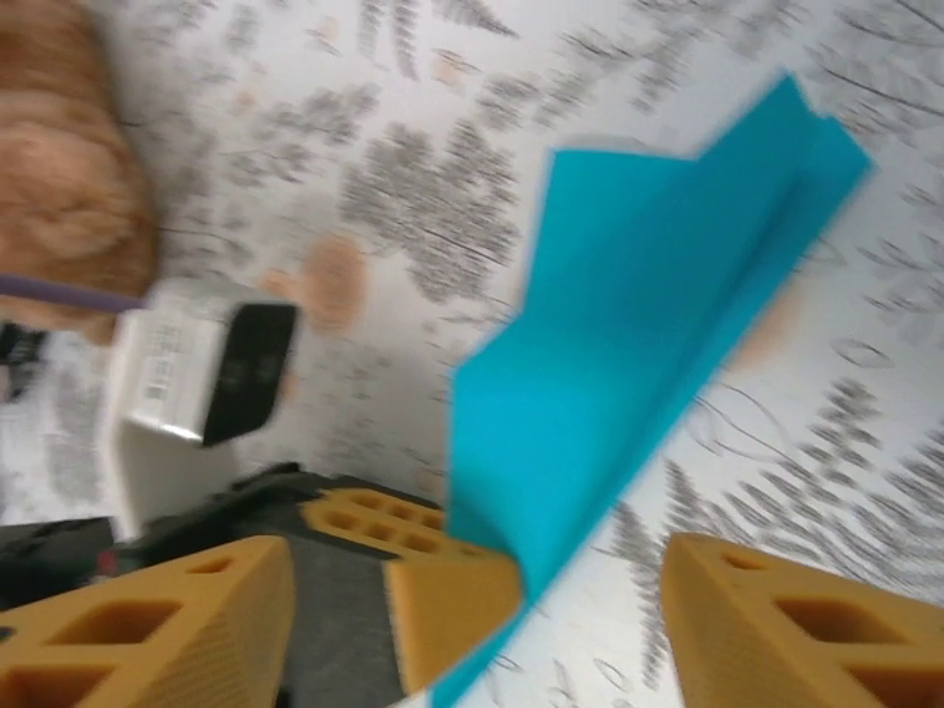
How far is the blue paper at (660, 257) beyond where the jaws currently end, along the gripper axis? 63mm
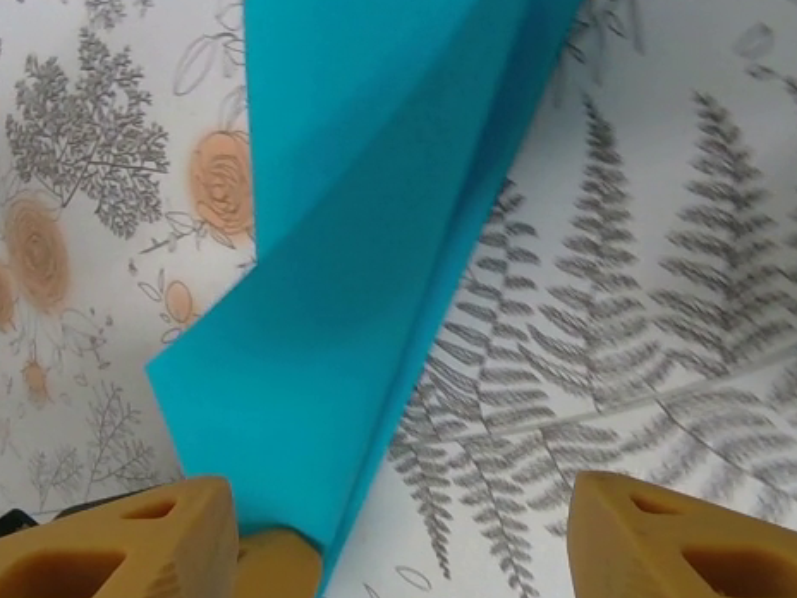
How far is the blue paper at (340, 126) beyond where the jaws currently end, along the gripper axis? 74mm
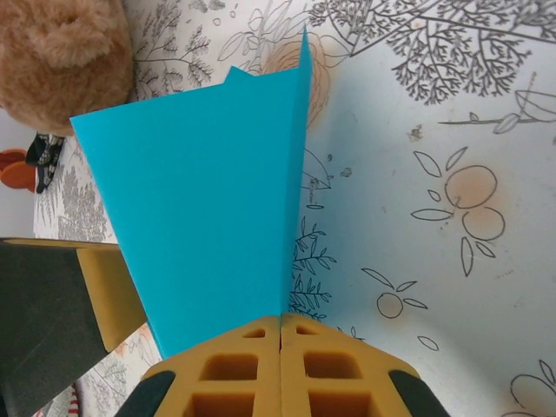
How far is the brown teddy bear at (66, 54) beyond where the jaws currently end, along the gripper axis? 129mm
